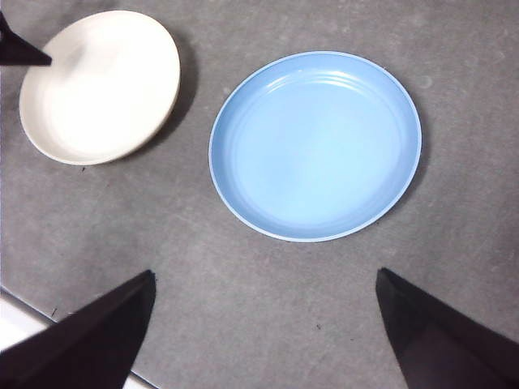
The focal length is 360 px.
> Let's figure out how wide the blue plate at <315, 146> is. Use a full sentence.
The blue plate at <315, 146> is roughly 200 mm across.
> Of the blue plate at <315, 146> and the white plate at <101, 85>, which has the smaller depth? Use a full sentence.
Between the blue plate at <315, 146> and the white plate at <101, 85>, the one closer to the camera is the blue plate.
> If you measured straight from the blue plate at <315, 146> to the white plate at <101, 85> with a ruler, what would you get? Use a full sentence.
The blue plate at <315, 146> and the white plate at <101, 85> sit about 277 mm from each other.
